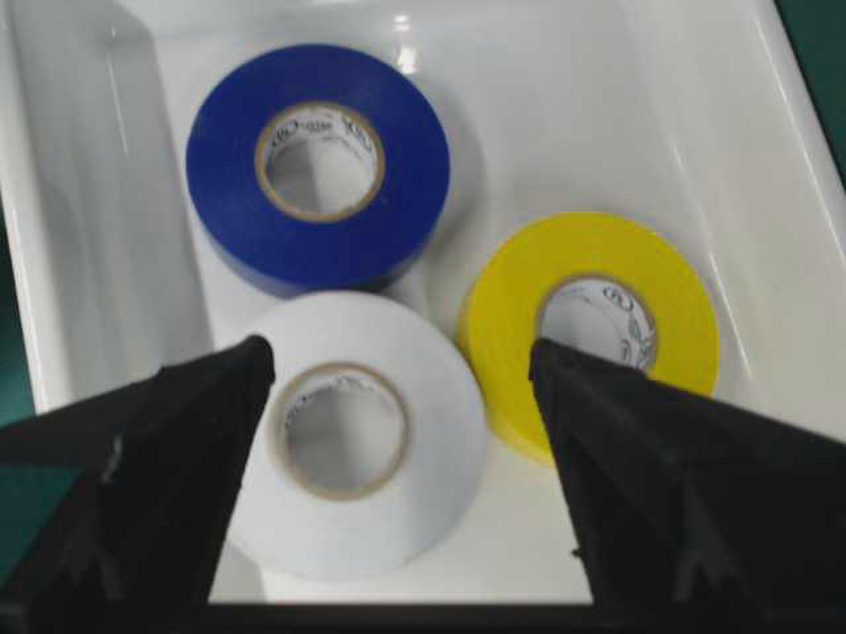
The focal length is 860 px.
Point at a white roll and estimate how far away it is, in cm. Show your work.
Location: (436, 449)
Edges: (348, 580), (376, 296)
Size in pixels = √((376 − 348)² + (580 − 296)²) = 285 px
Physical size ≈ 7.4 cm
Distance = focal length × physical size / size in pixels = 860 × 7.4 / 285 = 22.3 cm
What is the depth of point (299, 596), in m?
0.23
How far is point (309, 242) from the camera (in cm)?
23.4
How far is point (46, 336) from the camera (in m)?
0.20
